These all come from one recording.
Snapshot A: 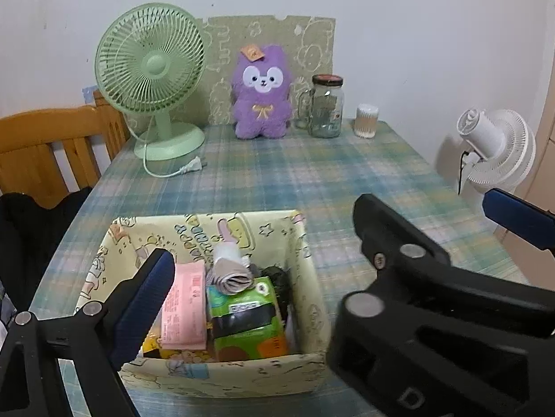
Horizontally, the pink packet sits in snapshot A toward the left.
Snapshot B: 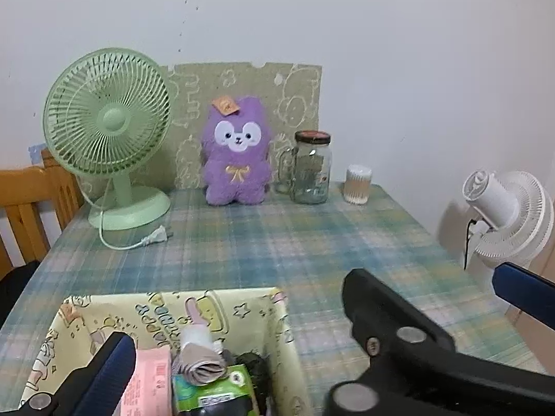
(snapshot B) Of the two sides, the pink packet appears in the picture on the left.
